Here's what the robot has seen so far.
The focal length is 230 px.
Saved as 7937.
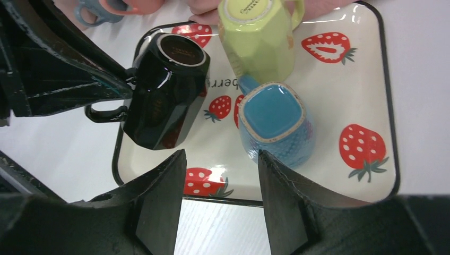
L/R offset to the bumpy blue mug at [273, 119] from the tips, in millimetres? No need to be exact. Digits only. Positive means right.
42

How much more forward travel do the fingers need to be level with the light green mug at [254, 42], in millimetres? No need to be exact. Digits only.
122

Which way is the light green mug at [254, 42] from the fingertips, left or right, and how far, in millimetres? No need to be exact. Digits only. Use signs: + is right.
32

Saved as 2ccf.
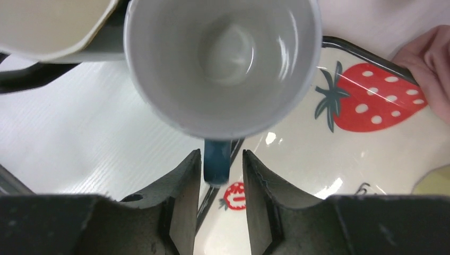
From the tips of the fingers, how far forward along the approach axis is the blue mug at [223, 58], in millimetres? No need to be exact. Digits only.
85

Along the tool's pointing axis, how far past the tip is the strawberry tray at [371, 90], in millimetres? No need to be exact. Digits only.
60

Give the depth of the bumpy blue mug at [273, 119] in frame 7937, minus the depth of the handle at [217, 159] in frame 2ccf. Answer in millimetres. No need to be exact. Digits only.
63

